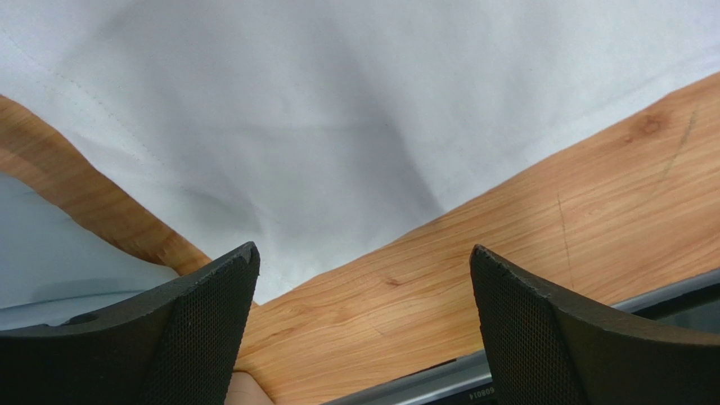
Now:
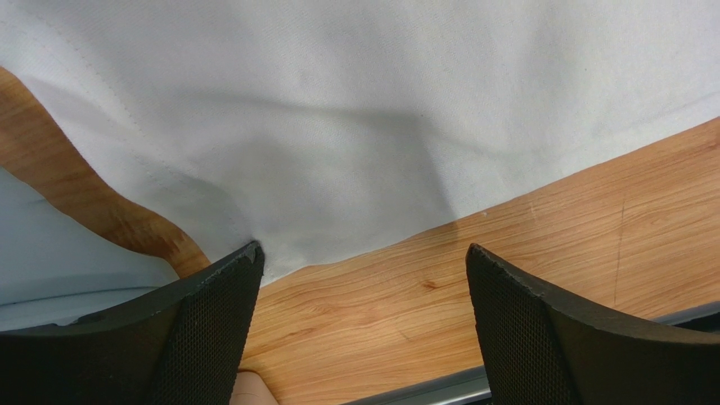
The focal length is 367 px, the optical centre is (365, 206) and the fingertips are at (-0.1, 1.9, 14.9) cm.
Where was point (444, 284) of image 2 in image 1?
[405, 281]
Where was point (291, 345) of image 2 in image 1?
[276, 345]
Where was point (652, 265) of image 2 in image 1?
[601, 252]
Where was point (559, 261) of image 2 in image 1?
[512, 253]
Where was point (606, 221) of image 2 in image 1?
[546, 214]
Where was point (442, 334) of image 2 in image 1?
[414, 329]
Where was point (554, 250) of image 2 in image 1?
[505, 243]
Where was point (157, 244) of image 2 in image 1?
[161, 252]
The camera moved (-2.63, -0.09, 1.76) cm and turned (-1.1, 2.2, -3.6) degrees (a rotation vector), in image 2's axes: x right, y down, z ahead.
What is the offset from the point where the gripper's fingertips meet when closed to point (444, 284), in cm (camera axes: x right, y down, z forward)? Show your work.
Same point in image 1: (405, 281)
Lens distortion: small
Without the rotation = (405, 281) rotated by (1.1, -2.2, 3.6) degrees = (386, 275)
Disparity in x = 386 - 444 = -58 px
Pixels from centre = 386 - 365 = 21 px
Depth = (focal length * move right - pixels from centre * move ahead) / disparity = (367 * (-2.63) - 21 * 1.76) / (-58) = (-965.21 - 36.96) / (-58) = -1002.17 / (-58) = 17.3 cm
Right of the camera = (x - centre x) * depth / focal length = (444 - 365) * 17.3 / 367 = 3.7 cm
Down from the camera = (y - centre y) * depth / focal length = (284 - 206) * 17.3 / 367 = 3.7 cm
From the fingertips = (right, down, depth) - fingertips = (3.7, 3.7, 17.3) - (-0.1, 1.9, 14.9) = (3.8, 1.8, 2.4) cm
Between the fingers? no
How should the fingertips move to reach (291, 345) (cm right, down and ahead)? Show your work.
Same point in image 1: (276, 345)
Lens distortion: small
Without the rotation = (276, 345) rotated by (1.1, -2.2, 3.6) degrees = (253, 332)
Disparity in x = 253 - 291 = -38 px
Pixels from centre = 253 - 365 = -112 px
Depth = (focal length * move right - pixels from centre * move ahead) / disparity = (367 * (-2.63) - (-112) * 1.76) / (-38) = (-965.21 - (-197.12)) / (-38) = -768.09 / (-38) = 20.2 cm
Right of the camera = (x - centre x) * depth / focal length = (291 - 365) * 20.2 / 367 = -4.1 cm
Down from the camera = (y - centre y) * depth / focal length = (345 - 206) * 20.2 / 367 = 7.7 cm
From the fingertips = (right, down, depth) - fingertips = (-4.1, 7.7, 20.2) - (-0.1, 1.9, 14.9) = (-4.0, 5.8, 5.3) cm
Between the fingers? no
